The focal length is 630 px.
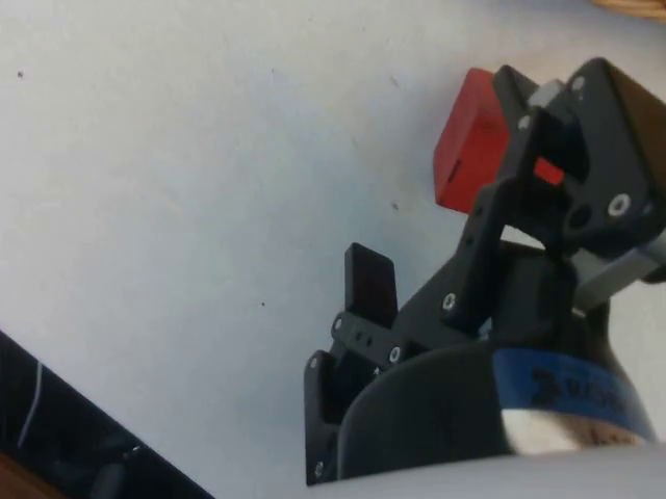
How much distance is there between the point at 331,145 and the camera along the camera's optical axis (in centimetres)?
32.8

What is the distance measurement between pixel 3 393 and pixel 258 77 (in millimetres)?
860

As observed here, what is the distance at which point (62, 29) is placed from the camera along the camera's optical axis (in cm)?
30.5

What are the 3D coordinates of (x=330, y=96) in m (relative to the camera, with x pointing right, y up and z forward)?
(-0.002, 0.081, 0.312)

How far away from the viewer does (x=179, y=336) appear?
428mm

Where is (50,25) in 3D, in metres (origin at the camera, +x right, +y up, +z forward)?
(-0.136, 0.112, 0.304)

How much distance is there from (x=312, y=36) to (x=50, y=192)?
0.590ft

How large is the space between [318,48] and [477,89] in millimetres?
77

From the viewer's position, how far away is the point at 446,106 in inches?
12.21

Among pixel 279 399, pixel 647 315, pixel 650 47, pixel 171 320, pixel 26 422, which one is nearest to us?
pixel 650 47

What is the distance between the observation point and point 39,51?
0.313 metres

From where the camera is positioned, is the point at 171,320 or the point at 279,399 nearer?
the point at 171,320

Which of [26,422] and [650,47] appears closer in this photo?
[650,47]

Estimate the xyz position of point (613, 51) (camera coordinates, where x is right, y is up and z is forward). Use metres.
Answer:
(0.125, 0.094, 0.288)

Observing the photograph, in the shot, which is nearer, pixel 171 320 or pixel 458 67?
pixel 458 67

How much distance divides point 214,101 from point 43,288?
18.6 cm

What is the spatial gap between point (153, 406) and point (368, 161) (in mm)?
268

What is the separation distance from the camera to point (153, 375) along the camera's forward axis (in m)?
0.457

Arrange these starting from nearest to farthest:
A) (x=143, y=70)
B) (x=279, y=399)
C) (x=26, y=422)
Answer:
(x=143, y=70) → (x=279, y=399) → (x=26, y=422)

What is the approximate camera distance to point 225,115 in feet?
1.063

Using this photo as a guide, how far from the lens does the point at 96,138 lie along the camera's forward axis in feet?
1.115

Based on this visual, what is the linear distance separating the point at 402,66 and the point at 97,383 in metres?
0.321

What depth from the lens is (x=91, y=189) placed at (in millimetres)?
361
